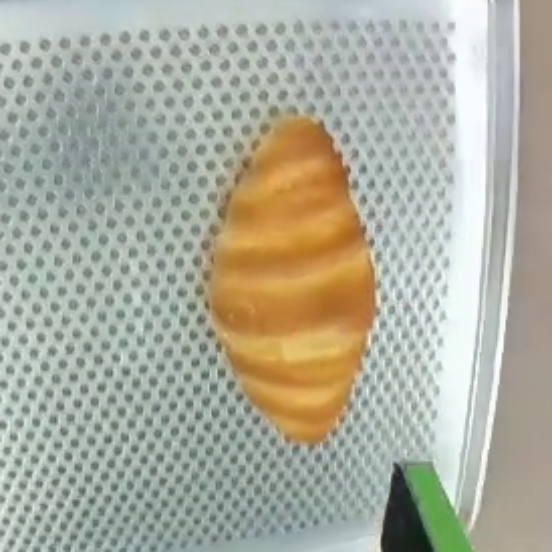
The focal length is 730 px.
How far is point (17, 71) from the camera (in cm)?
28.6
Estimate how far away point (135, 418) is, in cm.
34.3
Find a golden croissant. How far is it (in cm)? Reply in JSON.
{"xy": [291, 277], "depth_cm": 28.4}
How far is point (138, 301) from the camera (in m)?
0.325
